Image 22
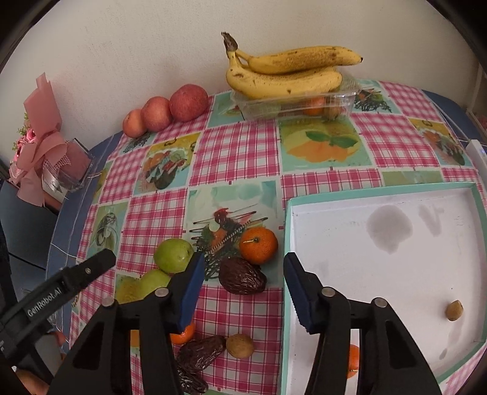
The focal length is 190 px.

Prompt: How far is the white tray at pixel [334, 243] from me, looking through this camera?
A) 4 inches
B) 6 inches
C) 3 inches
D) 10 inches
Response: B

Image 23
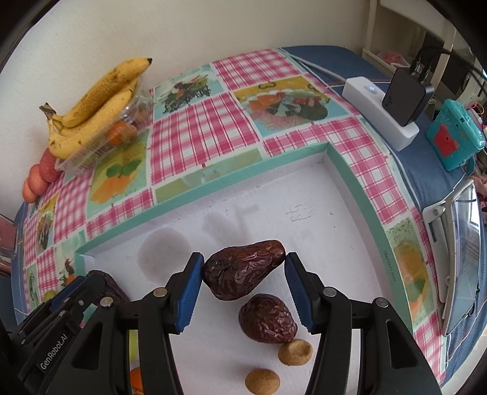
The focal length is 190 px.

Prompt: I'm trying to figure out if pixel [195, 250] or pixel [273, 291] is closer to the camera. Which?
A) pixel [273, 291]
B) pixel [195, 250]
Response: A

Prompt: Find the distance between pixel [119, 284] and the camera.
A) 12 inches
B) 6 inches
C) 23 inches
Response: B

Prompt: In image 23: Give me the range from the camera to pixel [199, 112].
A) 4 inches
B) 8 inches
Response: B

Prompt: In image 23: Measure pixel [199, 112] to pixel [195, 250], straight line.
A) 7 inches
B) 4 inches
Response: A

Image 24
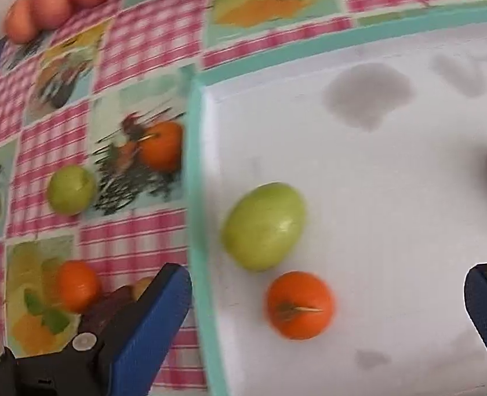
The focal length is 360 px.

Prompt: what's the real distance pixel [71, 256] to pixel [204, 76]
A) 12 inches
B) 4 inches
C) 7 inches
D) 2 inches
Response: C

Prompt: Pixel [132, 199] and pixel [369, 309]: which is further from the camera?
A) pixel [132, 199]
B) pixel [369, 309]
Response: A

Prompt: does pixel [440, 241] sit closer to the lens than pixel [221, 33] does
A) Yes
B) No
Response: A

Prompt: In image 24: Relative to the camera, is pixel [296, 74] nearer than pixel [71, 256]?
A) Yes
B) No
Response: A

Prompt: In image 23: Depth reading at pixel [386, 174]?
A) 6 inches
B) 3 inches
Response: A

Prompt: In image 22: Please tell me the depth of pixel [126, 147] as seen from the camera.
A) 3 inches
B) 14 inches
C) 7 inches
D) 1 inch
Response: B

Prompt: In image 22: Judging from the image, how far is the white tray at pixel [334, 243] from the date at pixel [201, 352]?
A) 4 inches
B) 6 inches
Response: B

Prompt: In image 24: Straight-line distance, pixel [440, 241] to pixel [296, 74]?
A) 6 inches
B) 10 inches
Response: A

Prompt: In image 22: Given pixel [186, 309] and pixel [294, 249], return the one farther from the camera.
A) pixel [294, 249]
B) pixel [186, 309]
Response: A

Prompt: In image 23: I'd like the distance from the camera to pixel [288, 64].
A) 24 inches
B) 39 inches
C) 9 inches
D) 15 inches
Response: C

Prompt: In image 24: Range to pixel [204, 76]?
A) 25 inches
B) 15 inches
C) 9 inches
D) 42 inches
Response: C

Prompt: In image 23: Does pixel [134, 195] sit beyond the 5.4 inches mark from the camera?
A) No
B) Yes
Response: B

